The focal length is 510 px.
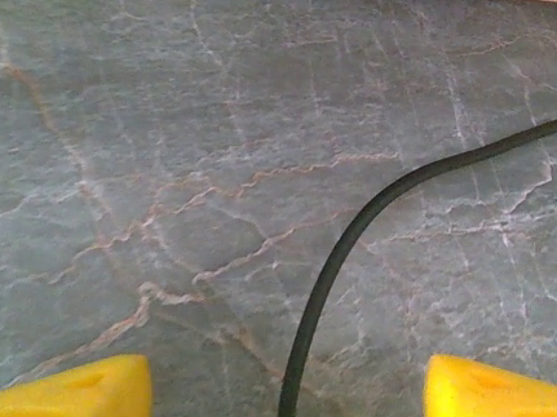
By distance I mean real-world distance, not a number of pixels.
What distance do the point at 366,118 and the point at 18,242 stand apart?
0.09 metres

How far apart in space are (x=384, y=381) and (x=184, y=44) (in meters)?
0.09

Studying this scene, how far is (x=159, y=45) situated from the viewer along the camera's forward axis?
125mm

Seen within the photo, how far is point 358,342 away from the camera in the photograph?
117mm

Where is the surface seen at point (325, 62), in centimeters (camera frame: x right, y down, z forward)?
(1.2, -3.8, 12.9)

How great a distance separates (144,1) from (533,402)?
12.0 centimetres

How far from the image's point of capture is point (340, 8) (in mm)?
132

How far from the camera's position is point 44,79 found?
12.1 centimetres

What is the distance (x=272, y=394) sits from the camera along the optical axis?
11.3cm

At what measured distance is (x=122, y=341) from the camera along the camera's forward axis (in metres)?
0.11

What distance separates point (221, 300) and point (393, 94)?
2.64 inches

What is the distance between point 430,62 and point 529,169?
38mm

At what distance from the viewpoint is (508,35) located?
136 millimetres

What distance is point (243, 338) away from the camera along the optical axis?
0.375 ft

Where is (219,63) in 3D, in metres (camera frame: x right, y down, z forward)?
(-0.015, -0.036, 0.126)

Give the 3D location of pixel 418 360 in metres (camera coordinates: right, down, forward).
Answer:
(0.032, 0.035, 0.117)

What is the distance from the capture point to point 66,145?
0.388ft

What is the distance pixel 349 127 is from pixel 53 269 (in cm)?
7.7
